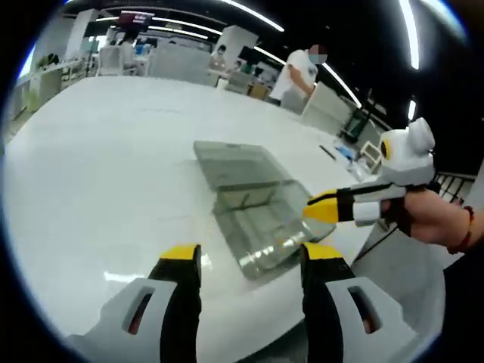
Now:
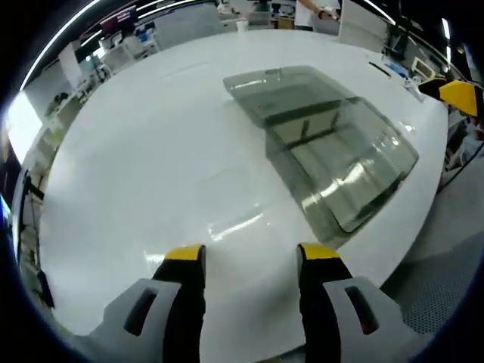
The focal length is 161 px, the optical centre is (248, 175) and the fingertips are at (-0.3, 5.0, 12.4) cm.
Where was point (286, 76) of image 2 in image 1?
[243, 151]
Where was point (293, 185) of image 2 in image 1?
[230, 239]
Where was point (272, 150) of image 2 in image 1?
[219, 210]
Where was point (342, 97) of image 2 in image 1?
[281, 179]
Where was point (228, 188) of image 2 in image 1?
[179, 231]
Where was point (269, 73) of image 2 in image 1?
[229, 147]
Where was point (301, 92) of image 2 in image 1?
[250, 170]
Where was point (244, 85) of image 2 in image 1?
[208, 150]
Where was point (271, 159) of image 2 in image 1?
[216, 217]
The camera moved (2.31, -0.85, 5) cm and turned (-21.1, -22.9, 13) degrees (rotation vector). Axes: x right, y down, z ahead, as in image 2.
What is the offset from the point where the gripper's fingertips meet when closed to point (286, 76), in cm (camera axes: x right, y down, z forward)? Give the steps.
Match in image 1: (243, 151)
Lens distortion: too large to triangulate
Estimated depth ≈ 22.3 cm
Right of the camera ≈ 6.3 cm
Down from the camera ≈ -16.5 cm
From the fingertips = (right, down, depth) - fingertips = (6.3, -16.5, 22.3) - (-0.3, 5.0, 12.4) = (6.6, -21.5, 9.9) cm
Between the fingers? no
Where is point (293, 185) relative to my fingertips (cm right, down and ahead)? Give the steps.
Match in image 1: (230, 239)
Lens distortion: too large to triangulate
Estimated depth ≈ 13.8 cm
Right of the camera = (x - centre x) · depth / focal length = (293 - 248) · 13.8 / 161 = 3.9 cm
Down from the camera = (y - centre y) · depth / focal length = (185 - 175) · 13.8 / 161 = 0.9 cm
From the fingertips = (right, down, depth) - fingertips = (3.9, 0.9, 13.8) - (-0.3, 5.0, 12.4) = (4.2, -4.1, 1.4) cm
Between the fingers? no
